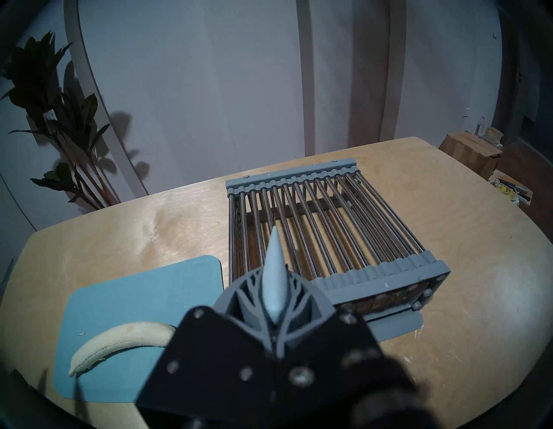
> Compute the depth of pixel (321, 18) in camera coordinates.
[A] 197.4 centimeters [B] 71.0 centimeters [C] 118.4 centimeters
C
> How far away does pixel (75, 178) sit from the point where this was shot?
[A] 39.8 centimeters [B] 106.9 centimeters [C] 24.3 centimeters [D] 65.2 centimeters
B
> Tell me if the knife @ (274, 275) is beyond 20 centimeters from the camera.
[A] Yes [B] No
B
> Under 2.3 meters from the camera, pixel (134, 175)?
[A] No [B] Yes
B
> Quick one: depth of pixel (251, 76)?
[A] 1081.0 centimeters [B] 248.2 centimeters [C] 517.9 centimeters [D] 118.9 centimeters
D
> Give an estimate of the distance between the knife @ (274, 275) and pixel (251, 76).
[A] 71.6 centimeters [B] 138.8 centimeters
B
